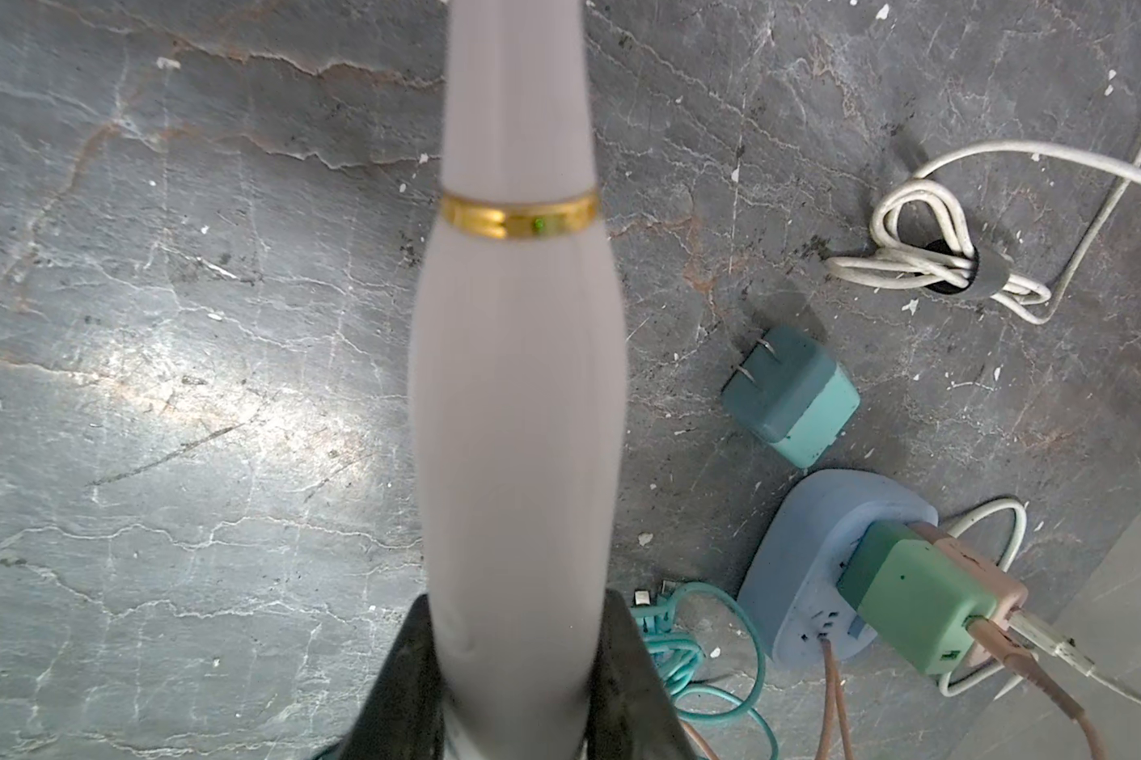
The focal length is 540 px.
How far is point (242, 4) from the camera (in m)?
0.127
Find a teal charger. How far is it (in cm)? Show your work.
Position in the image: (792, 399)
Edges: (746, 358), (839, 431)
Span in the image = √((839 - 746)² + (431 - 358)²) = 118 px
Physical span ≈ 5.0 cm
Depth = focal length × physical span / span in the image = 540 × 5.0 / 118 = 22.9 cm
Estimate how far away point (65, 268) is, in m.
0.131
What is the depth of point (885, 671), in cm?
40.8
